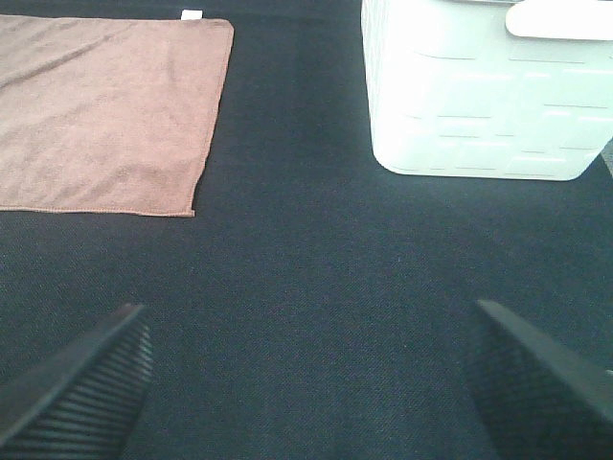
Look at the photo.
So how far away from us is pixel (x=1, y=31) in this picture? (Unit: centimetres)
56.6
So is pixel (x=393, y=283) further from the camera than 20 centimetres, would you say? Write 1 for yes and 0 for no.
1
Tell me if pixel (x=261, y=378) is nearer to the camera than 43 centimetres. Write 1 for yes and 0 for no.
1
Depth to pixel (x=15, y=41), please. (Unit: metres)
0.554
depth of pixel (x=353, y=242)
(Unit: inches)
15.2
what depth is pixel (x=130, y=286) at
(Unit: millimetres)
362
